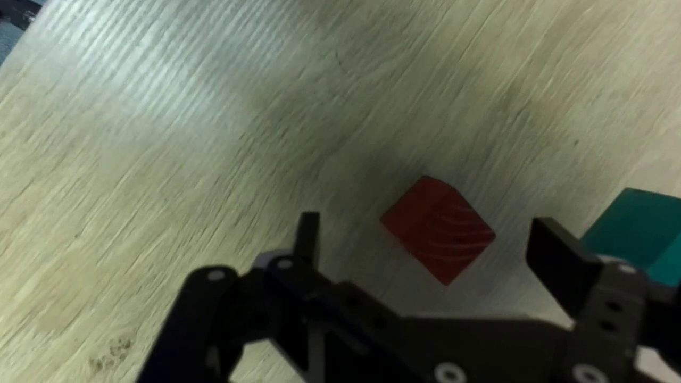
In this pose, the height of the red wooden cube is 0.04 meters.
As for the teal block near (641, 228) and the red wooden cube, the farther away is the teal block.
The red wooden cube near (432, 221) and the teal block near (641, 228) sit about 0.13 meters from each other.
